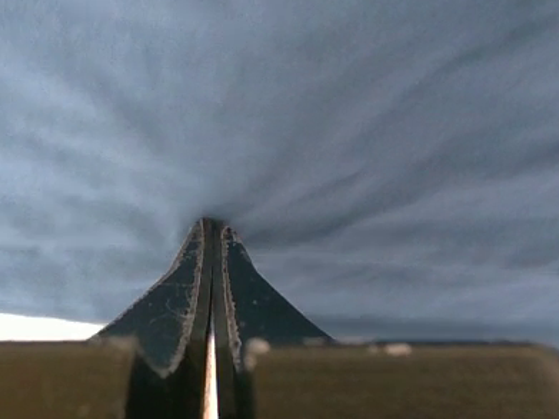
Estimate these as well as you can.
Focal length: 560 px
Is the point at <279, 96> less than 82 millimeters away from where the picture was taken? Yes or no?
no

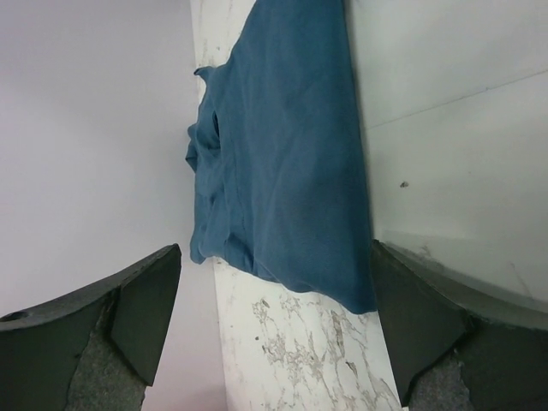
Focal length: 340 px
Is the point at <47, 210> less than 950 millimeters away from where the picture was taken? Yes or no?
yes

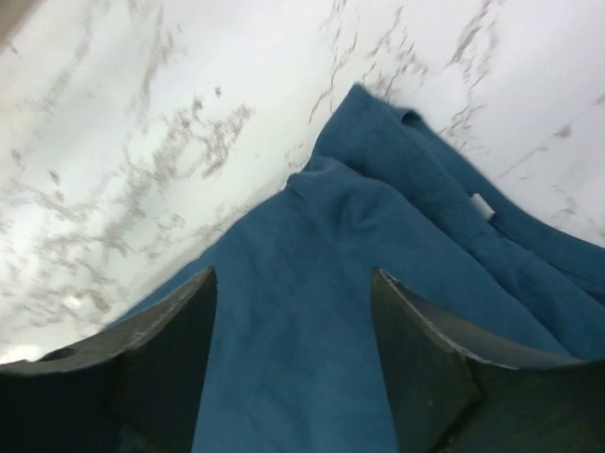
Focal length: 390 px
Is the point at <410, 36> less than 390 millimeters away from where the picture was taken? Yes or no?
yes

